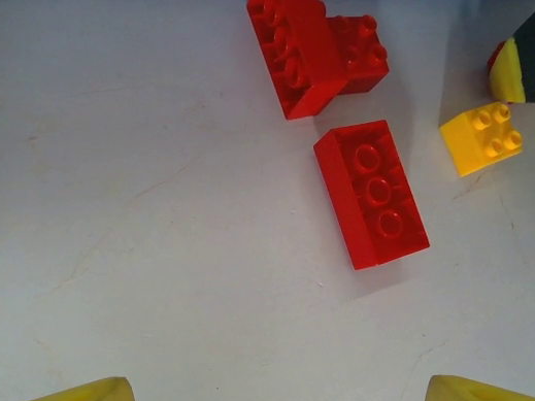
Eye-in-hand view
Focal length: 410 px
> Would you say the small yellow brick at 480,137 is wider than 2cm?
yes
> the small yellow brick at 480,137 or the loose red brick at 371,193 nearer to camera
the loose red brick
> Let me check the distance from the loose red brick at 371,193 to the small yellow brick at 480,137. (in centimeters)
8cm
